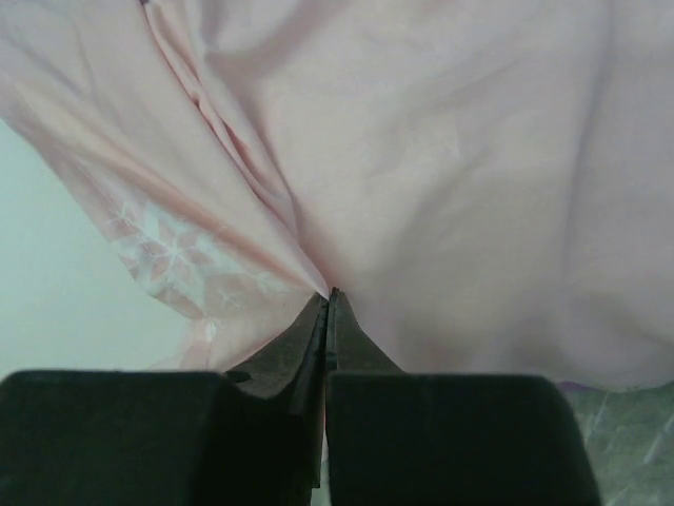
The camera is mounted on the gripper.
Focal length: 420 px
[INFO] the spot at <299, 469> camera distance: 6.4cm.
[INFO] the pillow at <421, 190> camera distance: 16.0cm.
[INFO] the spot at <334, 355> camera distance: 8.9cm.
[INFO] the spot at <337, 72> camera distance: 15.9cm.
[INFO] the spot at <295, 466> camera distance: 6.2cm.
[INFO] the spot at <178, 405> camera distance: 3.2cm.
